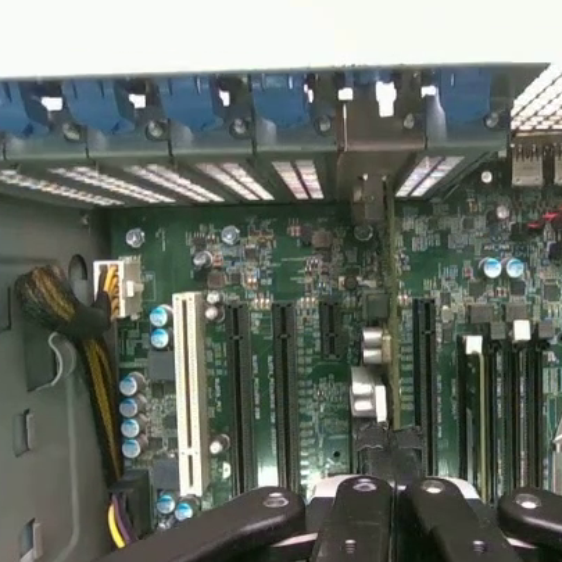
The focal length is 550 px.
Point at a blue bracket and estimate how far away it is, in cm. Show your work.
Position in the image: (99, 103)
Edges: (67, 106), (133, 106)
Size in pixels = 133 − 67 = 66 px
Actual size ≈ 1.4 cm
Depth = focal length × actual size / size in pixels = 550 × 1.4 / 66 = 11.7 cm
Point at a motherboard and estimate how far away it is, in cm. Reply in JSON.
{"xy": [552, 353], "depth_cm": 24.3}
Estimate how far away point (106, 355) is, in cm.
22.3
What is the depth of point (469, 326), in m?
0.242
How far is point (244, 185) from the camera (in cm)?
18.5
